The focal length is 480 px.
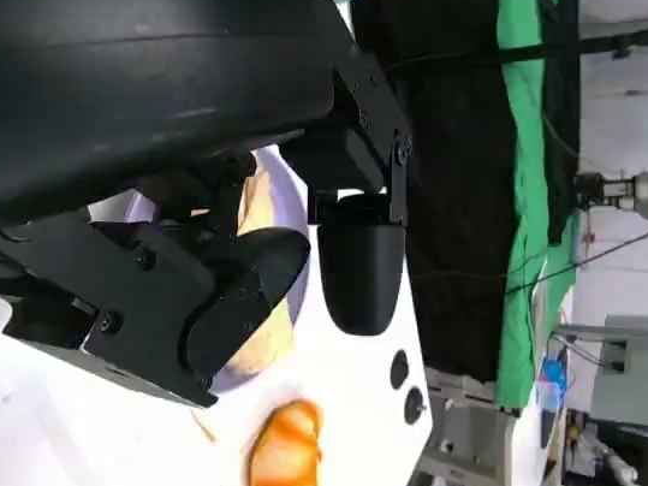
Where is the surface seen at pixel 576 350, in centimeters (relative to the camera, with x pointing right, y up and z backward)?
(74.1, -31.7, -136.0)

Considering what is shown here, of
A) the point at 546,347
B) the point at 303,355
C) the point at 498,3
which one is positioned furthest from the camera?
the point at 546,347

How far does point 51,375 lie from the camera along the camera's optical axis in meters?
0.28

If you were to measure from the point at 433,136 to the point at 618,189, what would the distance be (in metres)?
0.56

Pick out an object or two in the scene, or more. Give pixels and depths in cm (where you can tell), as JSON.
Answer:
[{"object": "plate", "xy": [293, 223]}, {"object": "towel", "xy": [269, 345], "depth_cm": 35.4}]

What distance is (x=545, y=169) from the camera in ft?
3.28

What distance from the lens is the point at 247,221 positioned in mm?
399

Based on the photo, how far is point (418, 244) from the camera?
973 mm

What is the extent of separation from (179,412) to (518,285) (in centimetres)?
73.3

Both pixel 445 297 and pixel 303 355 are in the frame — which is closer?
pixel 303 355

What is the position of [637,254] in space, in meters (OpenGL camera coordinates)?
(1.141, -0.042, -1.668)

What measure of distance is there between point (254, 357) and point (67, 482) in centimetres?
13.4

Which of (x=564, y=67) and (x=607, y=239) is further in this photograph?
(x=607, y=239)

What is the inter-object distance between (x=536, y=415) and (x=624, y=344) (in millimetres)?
313

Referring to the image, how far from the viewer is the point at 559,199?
107.8cm

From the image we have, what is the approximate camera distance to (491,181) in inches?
33.72

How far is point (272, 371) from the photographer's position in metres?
0.44

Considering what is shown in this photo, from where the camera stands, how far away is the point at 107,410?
12.18 inches
